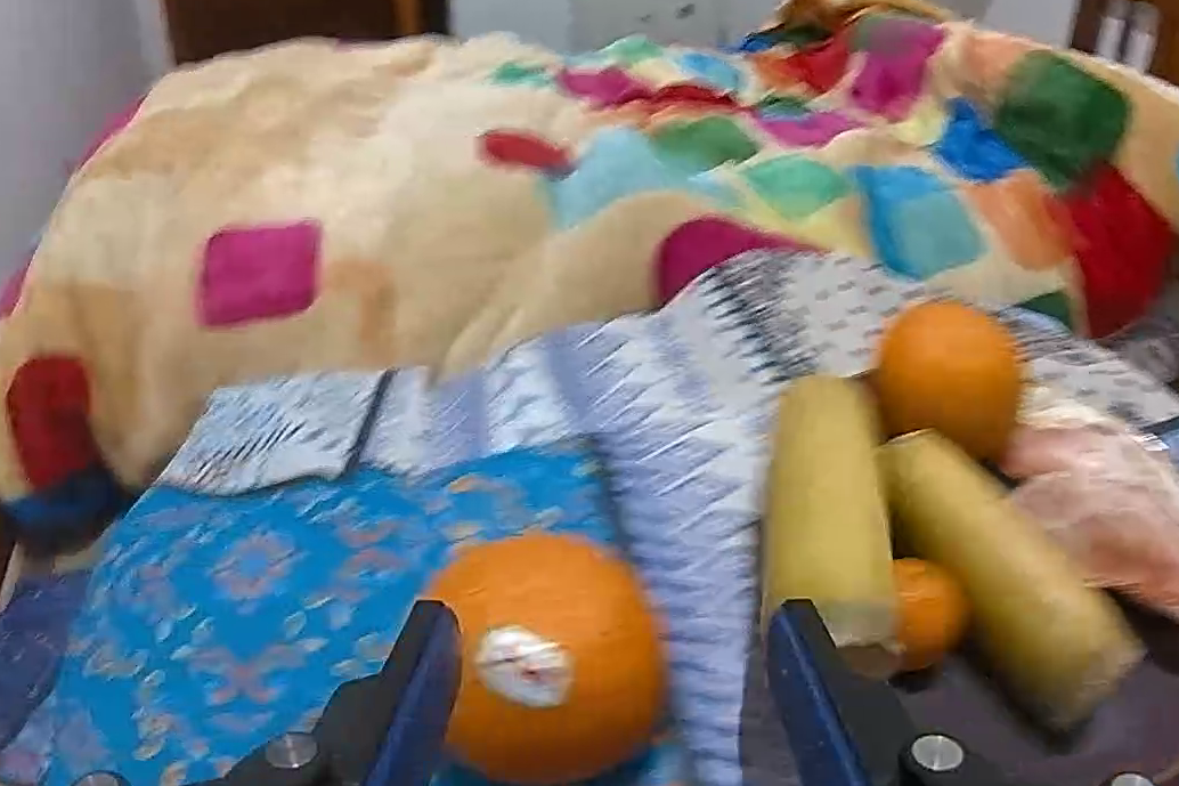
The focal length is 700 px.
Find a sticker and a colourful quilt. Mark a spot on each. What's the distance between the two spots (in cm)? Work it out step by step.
Sticker: at (522, 667), depth ≈ 14.5 cm
Colourful quilt: at (287, 209), depth ≈ 45.5 cm
Gap in the image plane ≈ 31.0 cm
Depth gap = 45.5 − 14.5 = 31.0 cm
Straight-line distance = √(gap in the image plane² + depth gap²) = √(31.0² + 31.0²) = 43.8 cm
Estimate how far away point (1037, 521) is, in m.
0.204
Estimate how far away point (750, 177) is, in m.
0.541
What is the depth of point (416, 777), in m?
0.085
